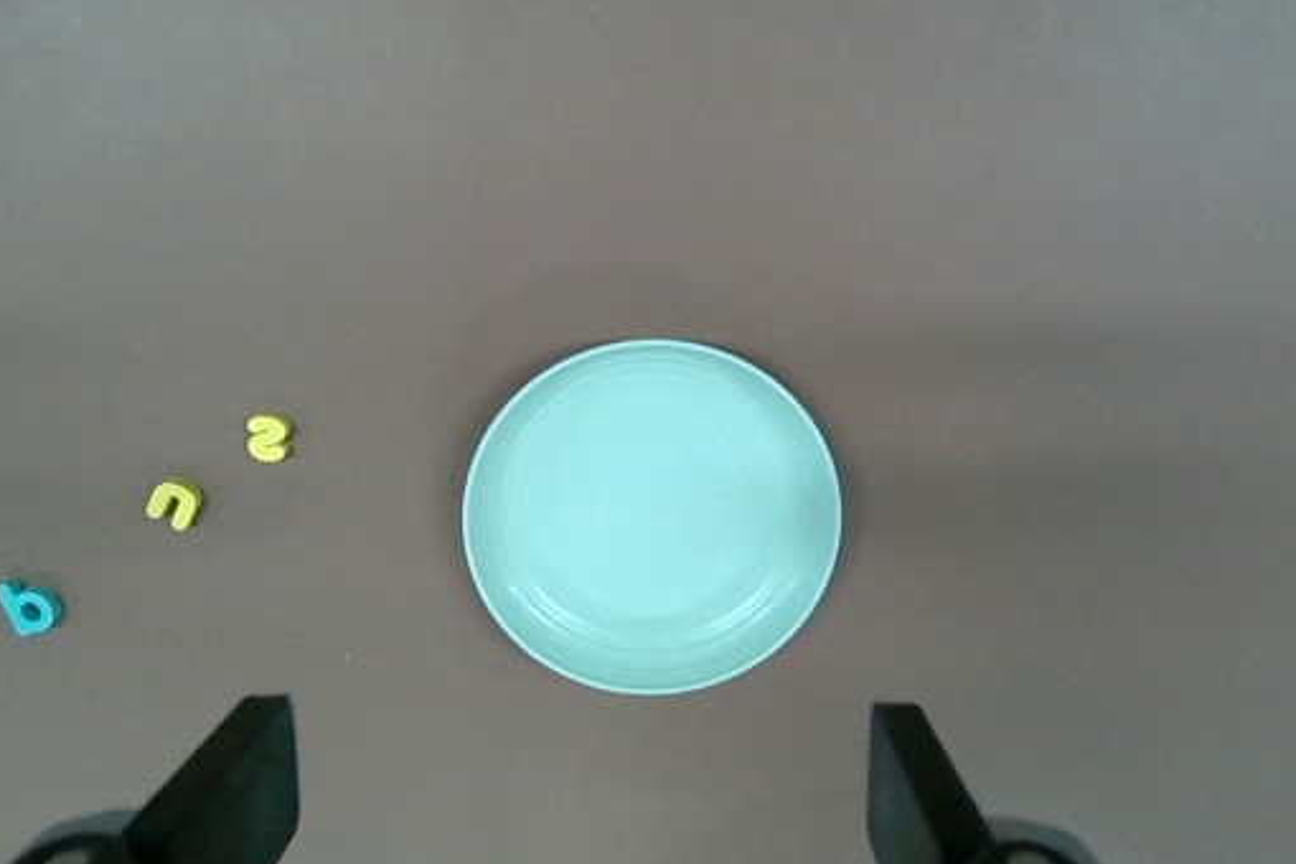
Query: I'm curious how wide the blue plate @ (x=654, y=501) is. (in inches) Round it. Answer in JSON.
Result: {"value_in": 8}
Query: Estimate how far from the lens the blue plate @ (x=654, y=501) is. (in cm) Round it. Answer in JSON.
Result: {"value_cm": 53}
